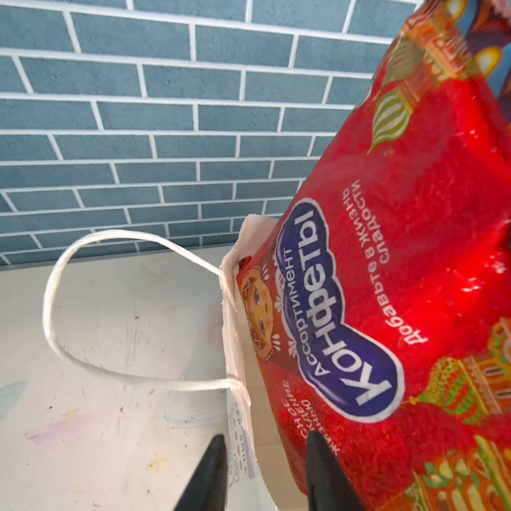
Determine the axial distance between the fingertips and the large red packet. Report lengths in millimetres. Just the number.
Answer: 24
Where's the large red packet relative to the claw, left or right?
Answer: right
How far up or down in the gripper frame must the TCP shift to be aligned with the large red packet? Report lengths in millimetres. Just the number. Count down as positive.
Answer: -16
